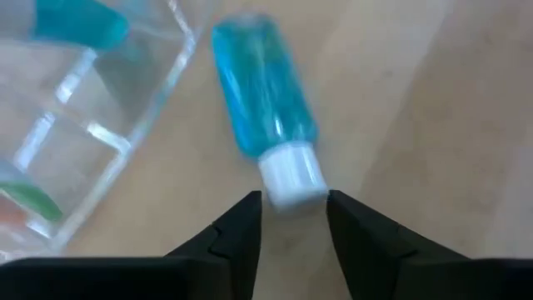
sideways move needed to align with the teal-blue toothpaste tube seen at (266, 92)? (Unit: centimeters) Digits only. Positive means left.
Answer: 1.1
